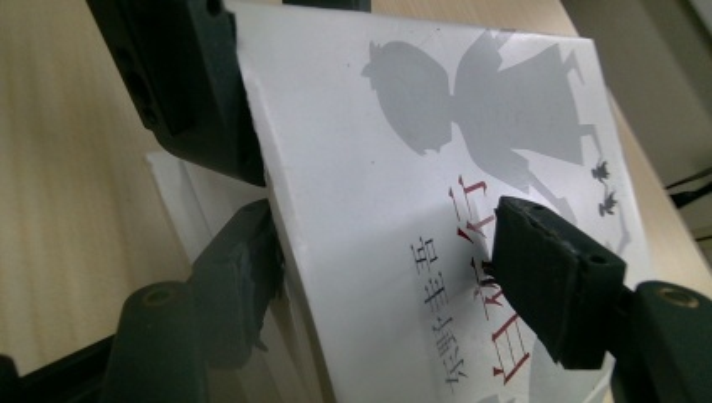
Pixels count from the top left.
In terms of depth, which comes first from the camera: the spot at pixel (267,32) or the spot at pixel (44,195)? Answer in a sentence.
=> The spot at pixel (267,32) sits closer.
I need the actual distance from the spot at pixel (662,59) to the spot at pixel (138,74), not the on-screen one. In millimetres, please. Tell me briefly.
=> Straight line: 1602 millimeters.
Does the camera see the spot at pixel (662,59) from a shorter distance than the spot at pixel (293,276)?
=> No
